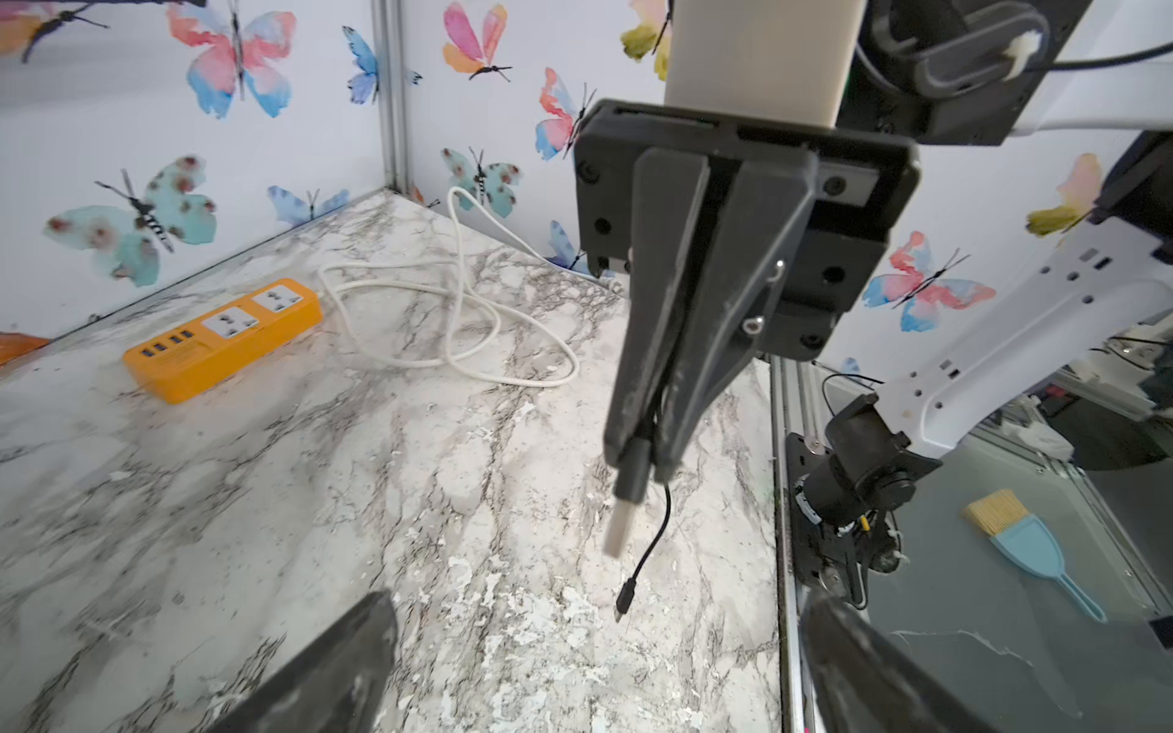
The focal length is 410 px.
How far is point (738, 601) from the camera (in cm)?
40.2
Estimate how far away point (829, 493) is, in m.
0.455
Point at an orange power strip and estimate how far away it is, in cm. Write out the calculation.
Position in the image: (205, 349)
Endpoints: (212, 311), (239, 369)
Apparent size = √((239 - 212)² + (369 - 311)²) = 64 px
True size ≈ 6.1 cm
Distance from the camera = focal length · true size / apparent size = 410 · 6.1 / 64 = 39.1 cm
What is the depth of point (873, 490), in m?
0.406
